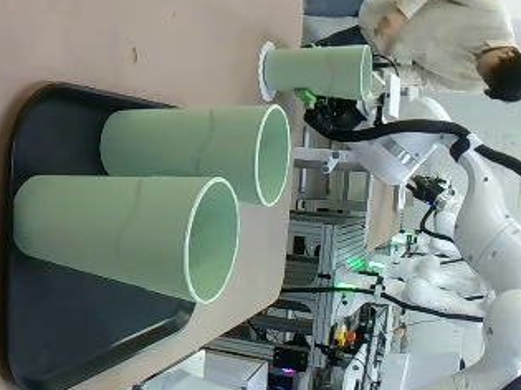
With pixel x increasing to the right, is the cup's x-coordinate minus the image centre's x positive or negative?
A: positive B: negative

B

Which half of a mirrored copy of this photo contains the part of the tray at (70,323), right or left?
A: right B: left

A

